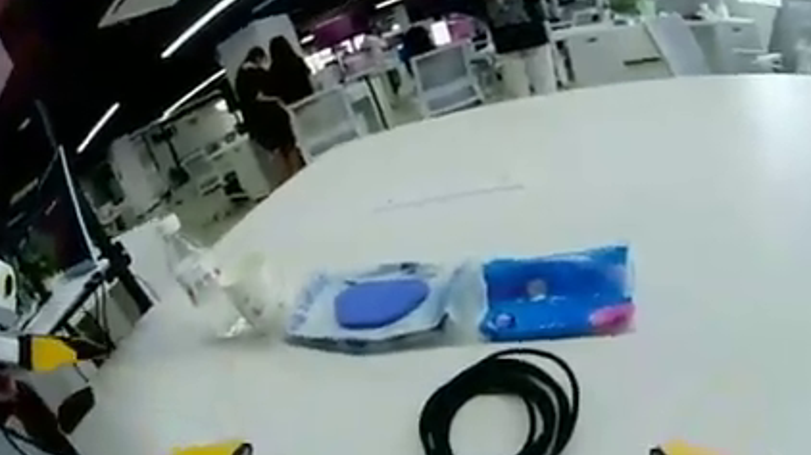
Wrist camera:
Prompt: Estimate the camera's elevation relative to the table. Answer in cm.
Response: 24

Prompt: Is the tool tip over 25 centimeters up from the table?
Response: No.

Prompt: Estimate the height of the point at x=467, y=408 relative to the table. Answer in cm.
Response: 0

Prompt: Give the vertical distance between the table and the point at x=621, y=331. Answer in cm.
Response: 0

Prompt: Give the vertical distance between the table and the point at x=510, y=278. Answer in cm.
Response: 3

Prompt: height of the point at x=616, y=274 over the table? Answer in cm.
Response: 2

